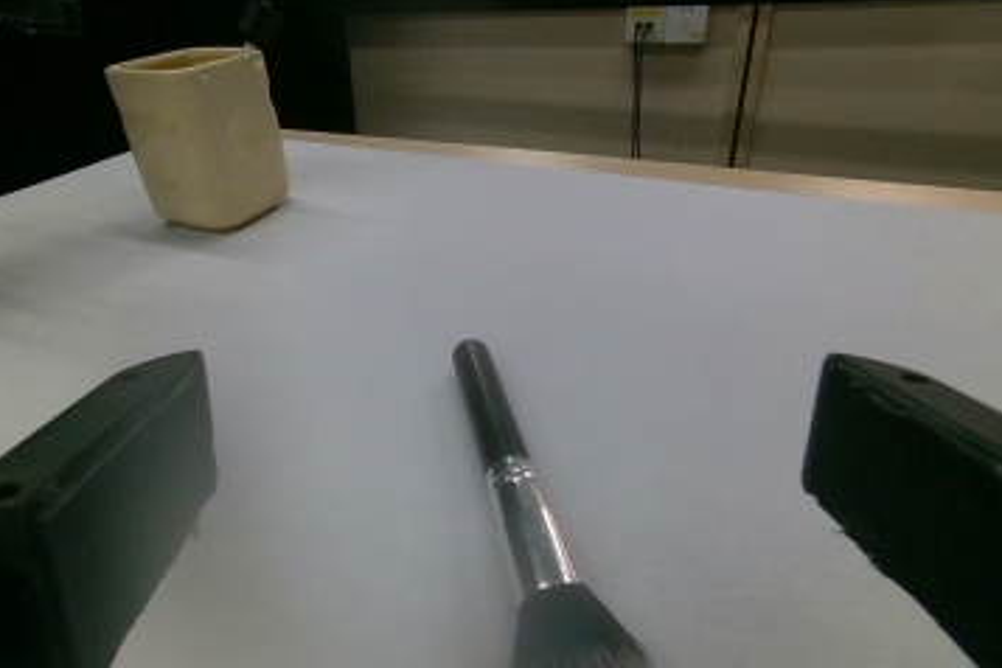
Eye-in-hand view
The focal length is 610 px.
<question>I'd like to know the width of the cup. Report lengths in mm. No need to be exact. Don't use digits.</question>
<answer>Ninety-seven millimetres</answer>
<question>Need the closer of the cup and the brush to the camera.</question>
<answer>The brush</answer>
